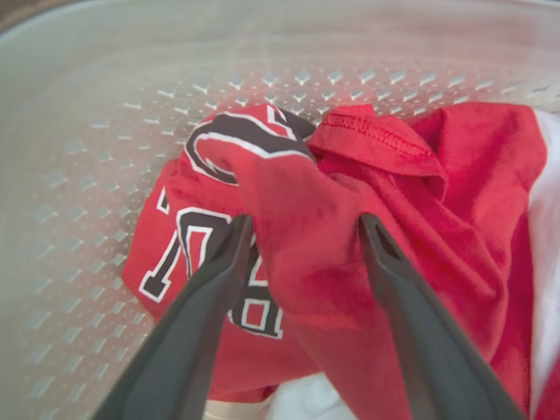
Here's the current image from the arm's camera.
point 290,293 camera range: 11.0cm
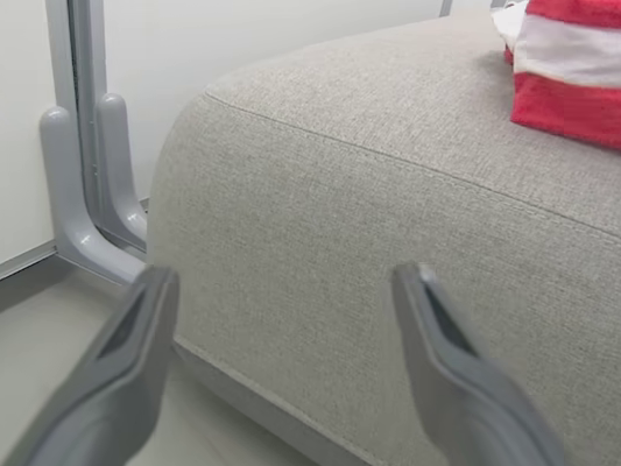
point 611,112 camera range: 32.0cm
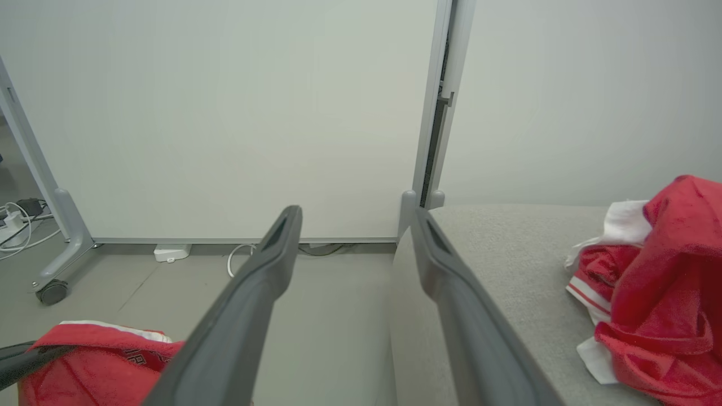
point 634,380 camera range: 18.3cm
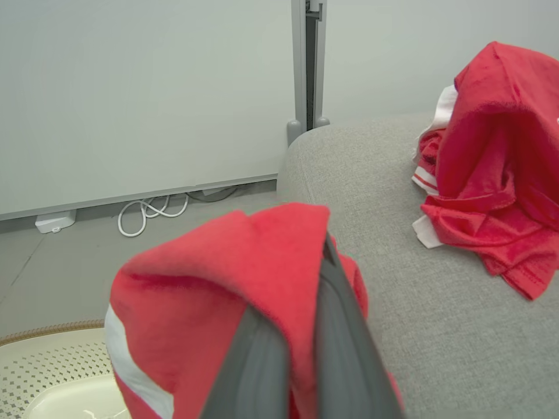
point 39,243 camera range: 81.8cm
